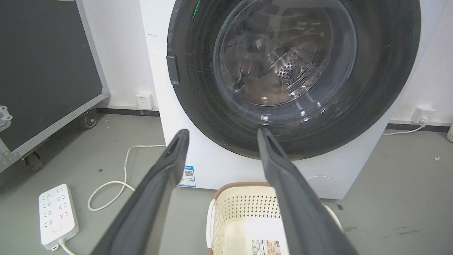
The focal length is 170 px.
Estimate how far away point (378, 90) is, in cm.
33.8
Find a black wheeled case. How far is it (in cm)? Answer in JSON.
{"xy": [42, 70], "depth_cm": 68.9}
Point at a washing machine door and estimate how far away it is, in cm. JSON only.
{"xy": [283, 63], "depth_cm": 41.7}
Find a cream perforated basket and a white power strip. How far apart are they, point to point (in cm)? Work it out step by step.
Cream perforated basket: at (244, 205), depth ≈ 54.1 cm
White power strip: at (56, 213), depth ≈ 55.0 cm
Gap across the image ≈ 63.0 cm
Depth gap = 55.0 − 54.1 = 0.9 cm
Straight-line distance = √(gap across the image² + depth gap²) = √(63.0² + 0.9²) = 63.0 cm
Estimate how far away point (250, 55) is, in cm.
41.2
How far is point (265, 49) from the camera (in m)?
0.402
